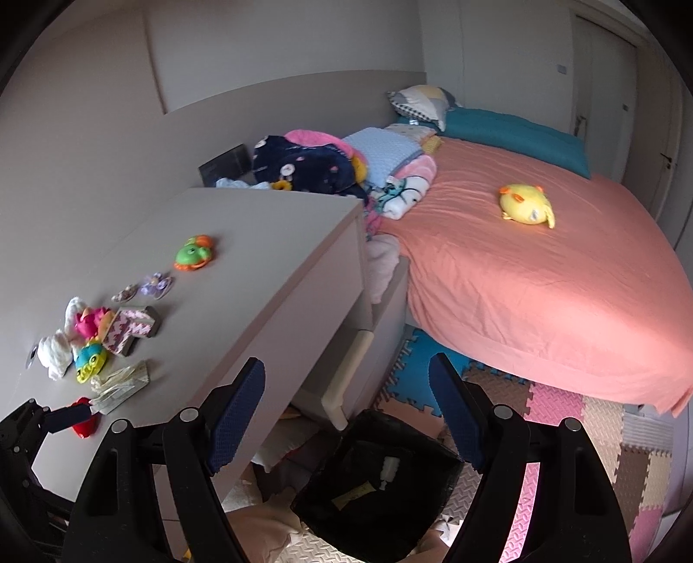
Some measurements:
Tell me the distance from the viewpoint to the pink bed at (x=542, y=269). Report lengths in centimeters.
59.8 cm
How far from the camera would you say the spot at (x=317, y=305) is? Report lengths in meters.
0.341 m
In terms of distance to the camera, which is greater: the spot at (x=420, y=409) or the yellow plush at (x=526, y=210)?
The spot at (x=420, y=409)
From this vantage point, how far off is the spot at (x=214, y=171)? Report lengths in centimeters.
60.3 cm
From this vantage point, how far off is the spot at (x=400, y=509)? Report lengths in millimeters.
569 mm
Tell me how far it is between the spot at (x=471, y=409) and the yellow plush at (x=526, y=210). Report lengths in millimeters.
882 mm
